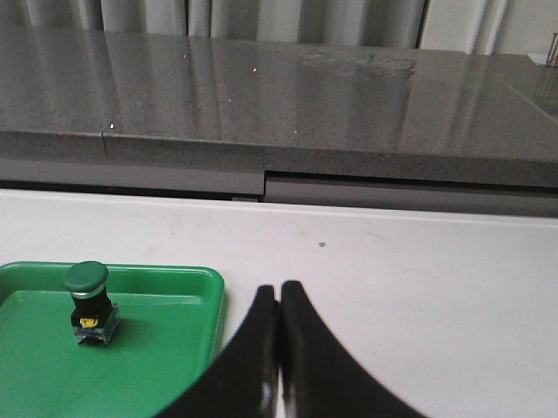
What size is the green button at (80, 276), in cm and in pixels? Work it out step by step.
True span ≈ 3.6 cm
Edge pixels: (64, 276), (106, 276)
Apparent span = 106 − 64 = 42 px
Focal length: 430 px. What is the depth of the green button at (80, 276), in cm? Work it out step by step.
Distance from the camera = focal length × true span ÷ apparent span = 430 × 3.6 ÷ 42 = 36.9 cm
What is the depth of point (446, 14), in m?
1.05
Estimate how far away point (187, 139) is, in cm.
59.6
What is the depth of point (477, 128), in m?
0.68
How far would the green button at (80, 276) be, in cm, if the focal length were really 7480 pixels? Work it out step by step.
Distance from the camera = focal length × true span ÷ apparent span = 7480 × 3.6 ÷ 42 = 641.1 cm
